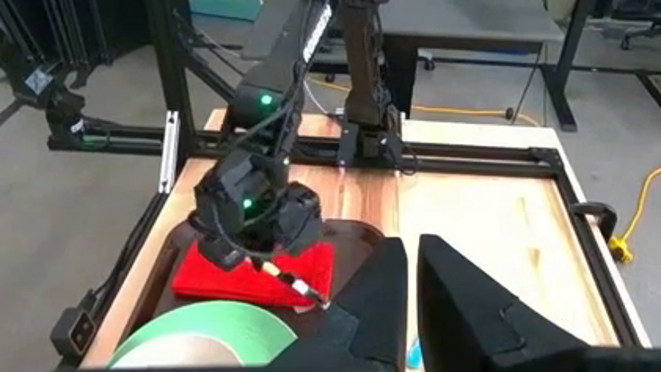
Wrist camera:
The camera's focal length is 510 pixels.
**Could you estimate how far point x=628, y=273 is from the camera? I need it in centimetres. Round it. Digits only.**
191

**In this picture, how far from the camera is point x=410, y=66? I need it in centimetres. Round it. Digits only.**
128

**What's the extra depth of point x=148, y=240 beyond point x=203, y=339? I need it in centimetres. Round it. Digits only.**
24

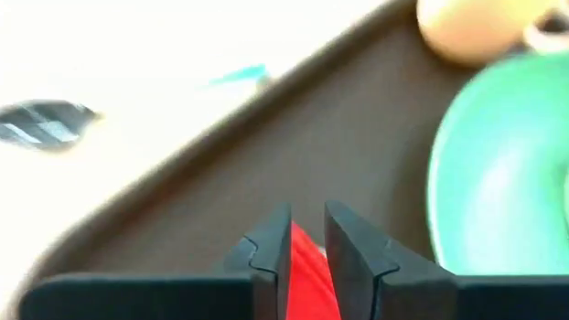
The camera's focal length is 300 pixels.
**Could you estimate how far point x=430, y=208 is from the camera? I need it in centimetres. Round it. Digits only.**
19

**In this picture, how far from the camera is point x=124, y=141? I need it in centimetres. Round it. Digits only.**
22

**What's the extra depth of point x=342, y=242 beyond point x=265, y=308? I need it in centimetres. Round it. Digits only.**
4

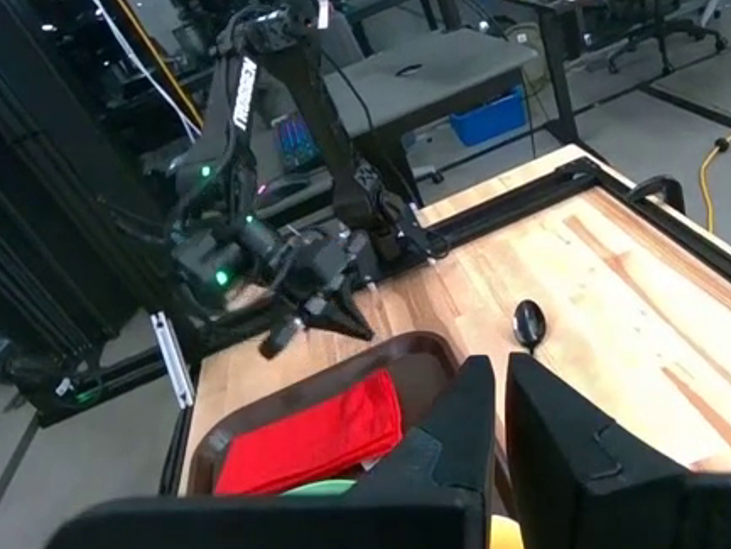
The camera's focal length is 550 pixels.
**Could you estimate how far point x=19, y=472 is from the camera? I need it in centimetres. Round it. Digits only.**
263

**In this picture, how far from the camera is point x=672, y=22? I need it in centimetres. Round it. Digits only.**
335

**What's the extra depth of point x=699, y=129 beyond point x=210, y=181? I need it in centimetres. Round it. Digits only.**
195

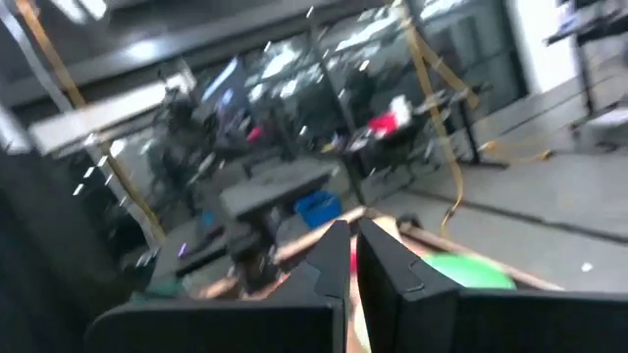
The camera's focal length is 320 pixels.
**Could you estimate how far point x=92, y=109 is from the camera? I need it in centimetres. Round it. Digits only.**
296

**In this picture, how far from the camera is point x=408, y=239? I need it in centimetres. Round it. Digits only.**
78

